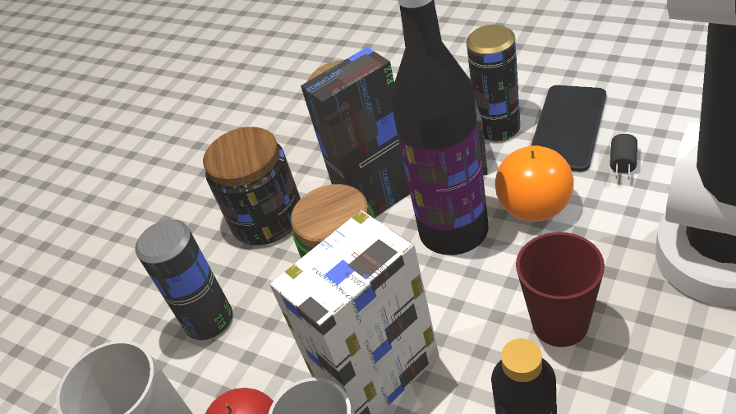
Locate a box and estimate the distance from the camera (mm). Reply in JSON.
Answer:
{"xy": [360, 312], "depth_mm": 578}

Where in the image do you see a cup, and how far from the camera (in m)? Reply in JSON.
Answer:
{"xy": [560, 276], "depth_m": 0.695}

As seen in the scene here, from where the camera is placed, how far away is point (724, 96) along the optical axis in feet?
1.600

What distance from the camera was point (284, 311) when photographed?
0.608 meters

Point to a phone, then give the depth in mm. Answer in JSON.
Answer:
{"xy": [571, 123], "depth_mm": 878}

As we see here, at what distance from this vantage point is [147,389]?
1.978 feet

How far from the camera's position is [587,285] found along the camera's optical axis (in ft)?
2.217

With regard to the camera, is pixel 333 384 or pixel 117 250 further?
pixel 117 250

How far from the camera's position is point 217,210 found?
0.903 meters

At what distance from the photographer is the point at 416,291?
0.621 metres

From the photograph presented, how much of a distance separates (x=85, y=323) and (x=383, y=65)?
0.429m

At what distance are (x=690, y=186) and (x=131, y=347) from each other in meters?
0.493

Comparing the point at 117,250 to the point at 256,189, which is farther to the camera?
the point at 117,250

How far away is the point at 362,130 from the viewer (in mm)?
761

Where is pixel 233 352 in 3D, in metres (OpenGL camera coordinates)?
(-0.135, -0.147, -0.752)

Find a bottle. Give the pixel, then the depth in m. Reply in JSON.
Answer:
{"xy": [523, 380], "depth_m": 0.557}

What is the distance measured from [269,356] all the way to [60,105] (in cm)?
62.0

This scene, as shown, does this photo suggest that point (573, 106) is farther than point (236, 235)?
Yes

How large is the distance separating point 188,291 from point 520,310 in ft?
1.047

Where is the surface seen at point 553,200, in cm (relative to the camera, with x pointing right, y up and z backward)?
(18.6, 0.7, -74.8)

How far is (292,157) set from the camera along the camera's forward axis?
3.103 ft
